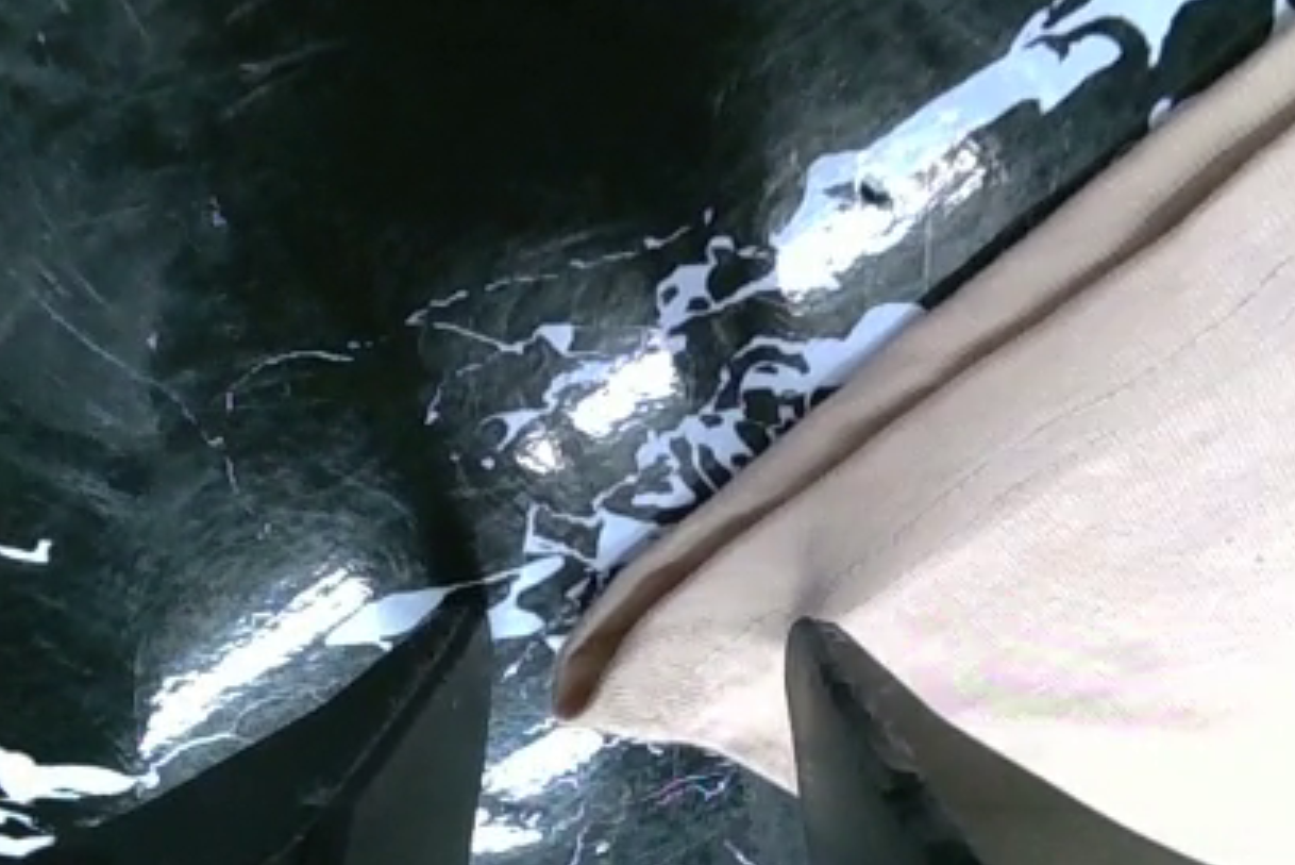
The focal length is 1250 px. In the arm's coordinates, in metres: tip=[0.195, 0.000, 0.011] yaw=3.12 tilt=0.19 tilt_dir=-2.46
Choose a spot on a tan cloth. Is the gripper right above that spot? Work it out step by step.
Tan cloth: at (1255, 509)
Going straight down, the gripper lands at: (633, 626)
Gap right in the picture: about 0.078 m
Gap up in the picture: about 0.011 m
Picture right, in the arm's axes = (cos(yaw), sin(yaw)) = (cos(3.12), sin(3.12)) = (-1.000, 0.022)
Picture up, in the arm's axes = (-sin(yaw), cos(yaw)) = (-0.022, -1.000)
Move = gap right * picture right + gap up * picture up = 0.078 * (-1.000, 0.022) + 0.011 * (-0.022, -1.000) = (-0.078, -0.009) m
Goal = tip + move = (0.195, 0.000) + (-0.078, -0.009) = (0.117, -0.009) m
Length of the move = sqrt((-0.078)^2 + (-0.009)^2) = 0.079 m
Lined up (within 0.02 m)? 0.079 >= 0.02, so no
